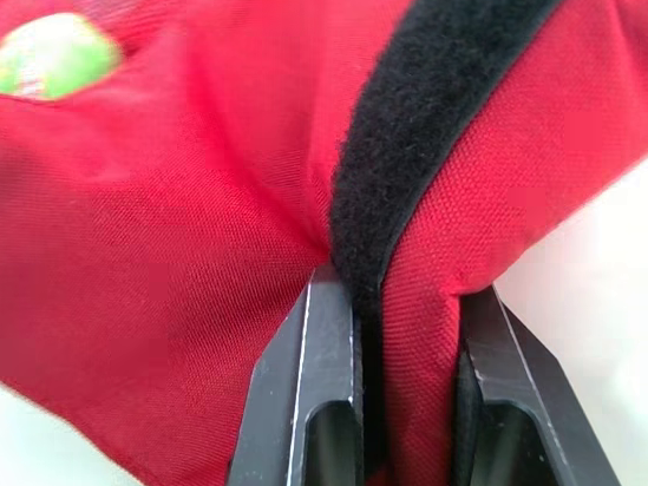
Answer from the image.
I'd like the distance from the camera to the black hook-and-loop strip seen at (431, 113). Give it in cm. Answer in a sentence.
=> The black hook-and-loop strip seen at (431, 113) is at a depth of 6.2 centimetres.
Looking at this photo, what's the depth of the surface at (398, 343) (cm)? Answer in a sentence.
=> Relative to the camera, the surface at (398, 343) sits at a depth of 6.4 centimetres.
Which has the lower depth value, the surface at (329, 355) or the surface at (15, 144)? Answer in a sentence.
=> Between the surface at (329, 355) and the surface at (15, 144), the one closer to the camera is the surface at (329, 355).
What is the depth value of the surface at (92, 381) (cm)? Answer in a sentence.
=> Along the camera's viewing axis, the surface at (92, 381) is 10.3 centimetres out.
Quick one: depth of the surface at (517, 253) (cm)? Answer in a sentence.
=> The scene depth at the surface at (517, 253) is 6.5 centimetres.
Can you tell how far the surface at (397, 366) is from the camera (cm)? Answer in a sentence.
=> The surface at (397, 366) sits 6.5 centimetres from the camera.
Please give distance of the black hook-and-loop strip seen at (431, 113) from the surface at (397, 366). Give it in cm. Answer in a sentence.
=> From the black hook-and-loop strip seen at (431, 113) to the surface at (397, 366) it is 3.5 centimetres.
